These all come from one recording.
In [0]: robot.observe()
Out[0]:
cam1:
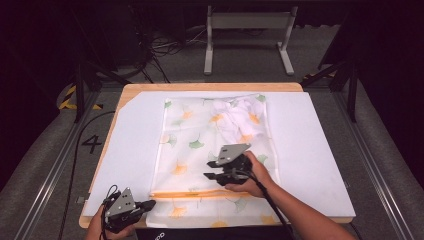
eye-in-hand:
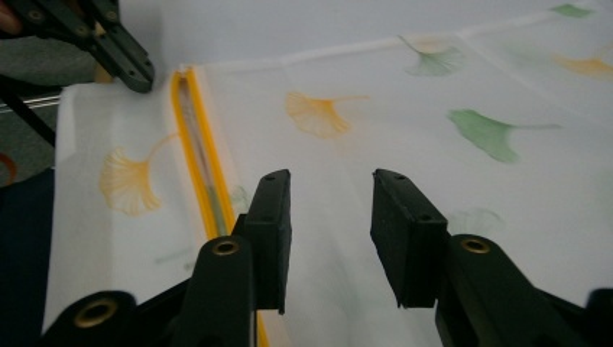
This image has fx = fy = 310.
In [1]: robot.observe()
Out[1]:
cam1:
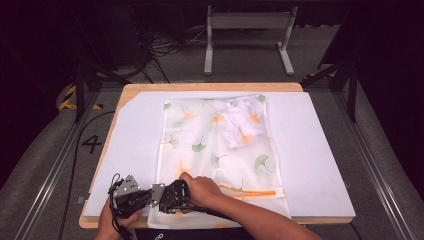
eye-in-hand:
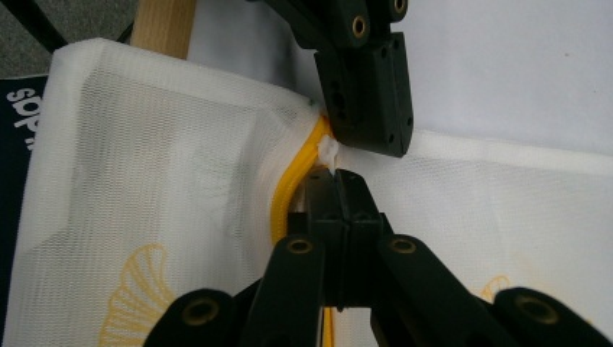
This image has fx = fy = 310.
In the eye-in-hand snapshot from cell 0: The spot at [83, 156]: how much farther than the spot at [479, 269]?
Roughly 12.9 centimetres farther from the camera.
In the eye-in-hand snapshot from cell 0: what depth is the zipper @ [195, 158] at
19.0 centimetres from the camera.
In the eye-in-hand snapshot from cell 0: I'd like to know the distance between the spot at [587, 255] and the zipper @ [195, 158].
I'd say 22.8 centimetres.
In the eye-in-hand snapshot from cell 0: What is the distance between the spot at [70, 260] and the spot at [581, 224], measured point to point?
About 28.0 centimetres, straight-line.
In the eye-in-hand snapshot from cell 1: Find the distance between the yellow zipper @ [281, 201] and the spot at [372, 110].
~3.7 centimetres
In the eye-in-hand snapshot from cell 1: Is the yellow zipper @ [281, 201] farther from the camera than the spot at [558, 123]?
no
